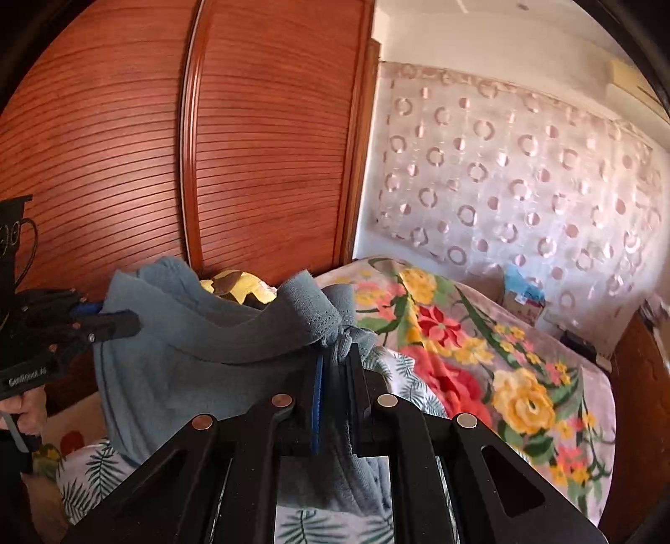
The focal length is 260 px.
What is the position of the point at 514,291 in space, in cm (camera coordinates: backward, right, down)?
(-134.9, 115.3, 3.0)

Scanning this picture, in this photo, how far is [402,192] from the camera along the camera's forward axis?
5.974 ft

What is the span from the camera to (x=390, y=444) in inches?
2.44

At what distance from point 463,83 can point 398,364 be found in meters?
1.846

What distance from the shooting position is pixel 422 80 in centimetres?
136.4

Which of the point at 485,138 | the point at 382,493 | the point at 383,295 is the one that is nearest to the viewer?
the point at 382,493

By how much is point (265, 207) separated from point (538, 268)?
5.475 feet

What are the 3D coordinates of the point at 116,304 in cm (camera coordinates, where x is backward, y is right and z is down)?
(-12.8, -14.3, 1.2)

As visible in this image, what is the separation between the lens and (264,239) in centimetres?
87.5

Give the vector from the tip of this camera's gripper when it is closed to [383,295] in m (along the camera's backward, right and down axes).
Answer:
(-0.825, 0.190, -0.003)

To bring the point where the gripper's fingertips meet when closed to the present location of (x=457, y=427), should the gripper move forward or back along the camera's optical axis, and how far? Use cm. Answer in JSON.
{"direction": "back", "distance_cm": 7.1}

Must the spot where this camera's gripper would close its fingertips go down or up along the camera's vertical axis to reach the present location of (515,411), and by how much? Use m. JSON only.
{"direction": "down", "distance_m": 0.341}

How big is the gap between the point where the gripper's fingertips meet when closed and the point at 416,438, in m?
0.076

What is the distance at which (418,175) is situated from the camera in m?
1.687

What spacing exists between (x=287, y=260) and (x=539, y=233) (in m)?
1.550

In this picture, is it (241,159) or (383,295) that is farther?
(383,295)

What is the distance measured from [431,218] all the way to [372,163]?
2.124ft

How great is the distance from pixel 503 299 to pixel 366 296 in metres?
1.033

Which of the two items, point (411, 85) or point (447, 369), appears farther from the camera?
point (411, 85)

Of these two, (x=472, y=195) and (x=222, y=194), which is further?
(x=472, y=195)

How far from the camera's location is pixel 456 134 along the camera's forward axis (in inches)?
54.79

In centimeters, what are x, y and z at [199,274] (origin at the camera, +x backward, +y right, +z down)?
(-72.8, -41.2, -3.7)

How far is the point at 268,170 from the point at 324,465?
0.828 metres

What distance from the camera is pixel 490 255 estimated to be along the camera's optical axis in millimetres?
1529

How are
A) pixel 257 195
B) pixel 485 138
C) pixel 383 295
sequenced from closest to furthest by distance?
pixel 257 195
pixel 383 295
pixel 485 138

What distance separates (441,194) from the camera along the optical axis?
1.628 meters

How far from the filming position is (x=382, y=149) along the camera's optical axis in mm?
1782
